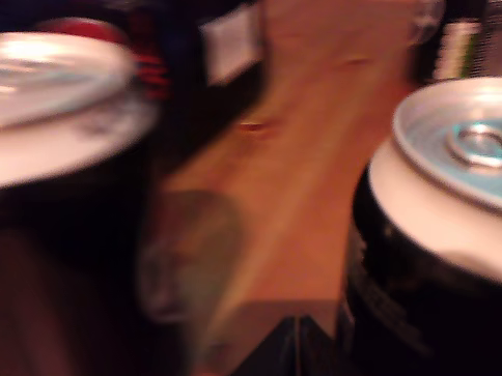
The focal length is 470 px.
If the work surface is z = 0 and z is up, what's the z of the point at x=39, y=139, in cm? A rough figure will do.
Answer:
11 cm.
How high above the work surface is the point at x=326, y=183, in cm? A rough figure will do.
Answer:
0 cm.
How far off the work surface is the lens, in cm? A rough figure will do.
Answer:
15 cm.
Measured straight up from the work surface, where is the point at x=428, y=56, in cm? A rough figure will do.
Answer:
3 cm.
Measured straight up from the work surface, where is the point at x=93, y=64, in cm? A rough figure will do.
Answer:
11 cm.
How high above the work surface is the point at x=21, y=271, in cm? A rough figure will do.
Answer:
8 cm.
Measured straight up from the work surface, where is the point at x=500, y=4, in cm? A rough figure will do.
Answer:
7 cm.
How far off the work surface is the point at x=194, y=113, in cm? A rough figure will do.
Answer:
3 cm.
